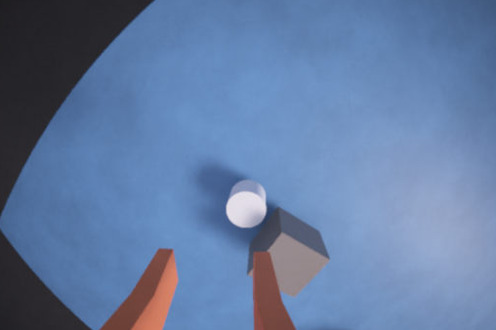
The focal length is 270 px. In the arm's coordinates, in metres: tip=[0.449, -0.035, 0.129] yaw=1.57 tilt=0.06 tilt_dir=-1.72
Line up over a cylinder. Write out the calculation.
Cylinder: pixel (246, 204)
Where the gripper would land: (236, 183)
Gap right in the image ≈ 0.009 m
Gap up in the image ≈ -0.007 m
Image right, in the arm's axes = (cos(yaw), sin(yaw)) = (cos(1.57), sin(1.57)) = (0.001, 1.000)
Image up, in the arm's axes = (-sin(yaw), cos(yaw)) = (-1.000, 0.001)
Move = gap right · image right + gap up · image up = 0.009 · (0.001, 1.000) + (-0.007) · (-1.000, 0.001) = (0.007, 0.009) m
Target = tip + move = (0.449, -0.035) + (0.007, 0.009) = (0.456, -0.026) m
Length of the move = √(0.007² + 0.009²) = 0.011 m
Lined up already (within 0.02 m)? 0.011 < 0.02, so yes
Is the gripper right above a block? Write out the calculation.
Block: pixel (290, 251)
Where the gripper would land: (236, 183)
Gap right in the image ≈ 0.043 m
Gap up in the image ≈ -0.035 m
Image right, in the arm's axes = (cos(yaw), sin(yaw)) = (cos(1.57), sin(1.57)) = (0.001, 1.000)
Image up, in the arm's axes = (-sin(yaw), cos(yaw)) = (-1.000, 0.001)
Move = gap right · image right + gap up · image up = 0.043 · (0.001, 1.000) + (-0.035) · (-1.000, 0.001) = (0.035, 0.043) m
Target = tip + move = (0.449, -0.035) + (0.035, 0.043) = (0.484, 0.008) m
Length of the move = √(0.035² + 0.043²) = 0.055 m
Lined up (within 0.02 m)? 0.055 ≥ 0.02, so no
